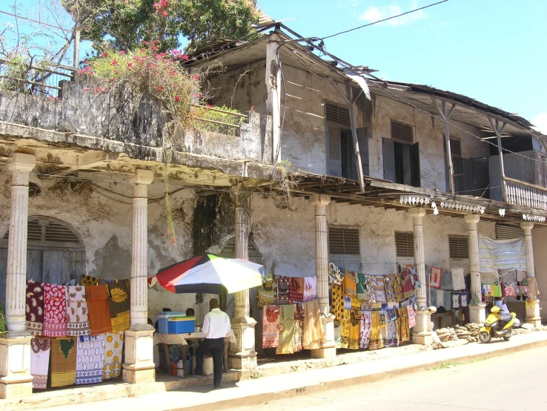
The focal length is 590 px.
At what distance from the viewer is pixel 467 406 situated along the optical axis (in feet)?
26.8

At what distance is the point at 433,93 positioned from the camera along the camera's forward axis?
559 inches

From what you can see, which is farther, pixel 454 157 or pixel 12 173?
pixel 454 157

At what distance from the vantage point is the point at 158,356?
1071cm

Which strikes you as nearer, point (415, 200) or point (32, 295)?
point (32, 295)

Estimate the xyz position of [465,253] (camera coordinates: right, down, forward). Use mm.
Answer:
(6235, 1550, 19047)

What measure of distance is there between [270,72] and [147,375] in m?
5.86

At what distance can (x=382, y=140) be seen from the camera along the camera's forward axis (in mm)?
15844

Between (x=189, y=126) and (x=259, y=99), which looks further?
(x=259, y=99)

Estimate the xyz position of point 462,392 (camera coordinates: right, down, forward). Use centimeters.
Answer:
(304, 300, 947)

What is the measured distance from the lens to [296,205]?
1393cm

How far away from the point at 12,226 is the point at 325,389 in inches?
228

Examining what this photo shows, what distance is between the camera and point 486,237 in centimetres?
1853

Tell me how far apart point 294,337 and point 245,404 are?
339cm

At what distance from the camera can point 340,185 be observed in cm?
1200

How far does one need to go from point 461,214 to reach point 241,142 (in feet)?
29.7

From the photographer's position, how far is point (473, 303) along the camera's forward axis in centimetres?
1702

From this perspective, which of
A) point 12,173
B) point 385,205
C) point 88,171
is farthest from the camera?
point 385,205

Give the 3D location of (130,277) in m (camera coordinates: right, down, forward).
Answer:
(-2.42, 1.23, 9.98)

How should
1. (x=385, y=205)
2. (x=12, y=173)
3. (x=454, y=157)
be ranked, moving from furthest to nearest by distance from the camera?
1. (x=454, y=157)
2. (x=385, y=205)
3. (x=12, y=173)

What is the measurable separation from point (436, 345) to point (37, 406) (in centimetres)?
1019

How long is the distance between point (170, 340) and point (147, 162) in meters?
3.14

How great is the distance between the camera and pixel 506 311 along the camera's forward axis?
1650 cm
